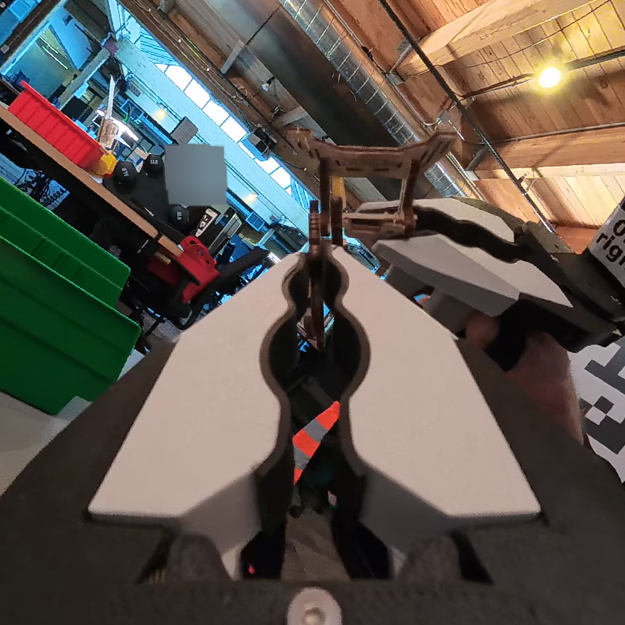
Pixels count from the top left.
Input: Which is nearer to the camera, would you say: the surface at (322, 82) or the surface at (581, 66)? Answer in a sentence.
Output: The closer one is the surface at (581, 66).
Input: Range to the surface at (28, 89)? Tell me briefly.
Output: 141.1 cm or so.
Input: Please report the distance between the lens and the surface at (383, 402). Tell me briefly.
Output: Looks like 8.1 cm.
Input: Taking the surface at (154, 397) as the reference, how far behind it is the surface at (55, 382) in depth? Tell me briefly.
Output: 28.1 cm farther.
Input: Is the surface at (201, 451) nearer than 10 cm to the camera or not?
Output: Yes
Input: Roughly how far is the surface at (154, 397) from the surface at (581, 66) in the actual scene? Answer in a sentence.
Output: The distance is about 387.4 cm.
Input: How much distance lies between the surface at (28, 89) and the surface at (383, 402), point to point? Tell me briefly.
Output: About 174.9 cm.
